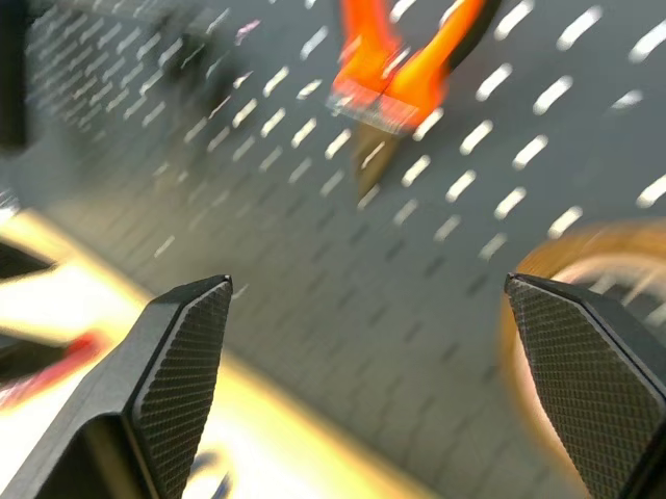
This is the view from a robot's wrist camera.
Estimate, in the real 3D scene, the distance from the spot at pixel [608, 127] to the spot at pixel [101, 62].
About 337mm apart.

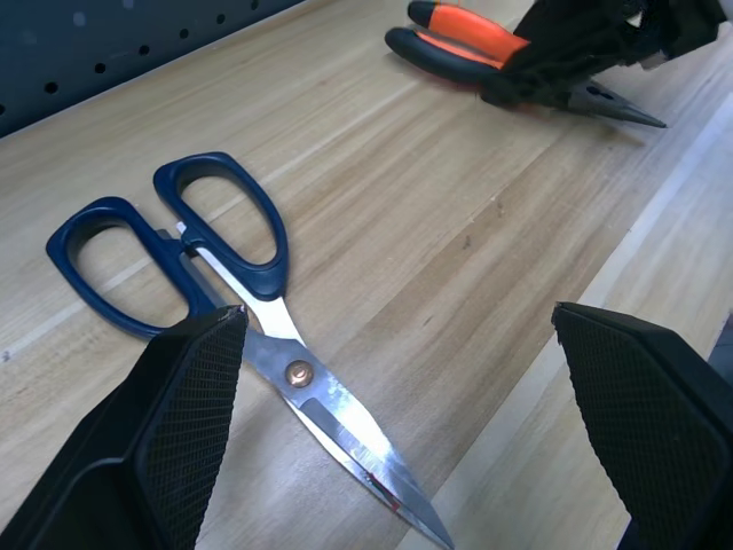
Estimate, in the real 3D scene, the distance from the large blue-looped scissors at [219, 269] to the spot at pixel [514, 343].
About 119mm apart.

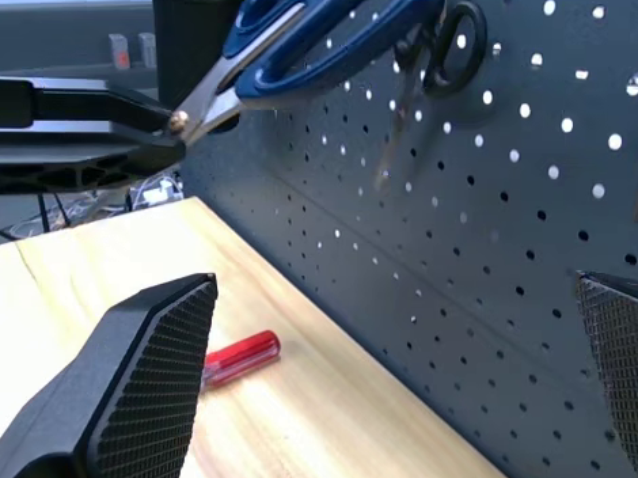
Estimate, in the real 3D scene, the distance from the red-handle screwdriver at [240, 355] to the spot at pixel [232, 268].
About 139mm apart.

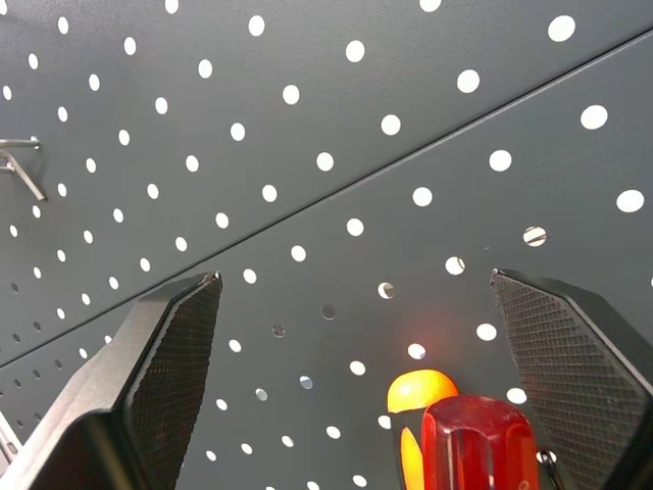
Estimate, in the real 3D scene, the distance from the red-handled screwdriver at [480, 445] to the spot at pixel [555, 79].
About 98mm apart.

